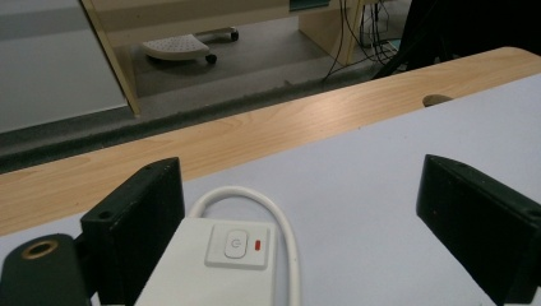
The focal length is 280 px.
the power-symbol button seen at (237, 236) camera depth ... 18.0 cm.
the power strip camera depth ... 16.7 cm.
width across the power-symbol button seen at (237, 236) ... 1.3 cm.
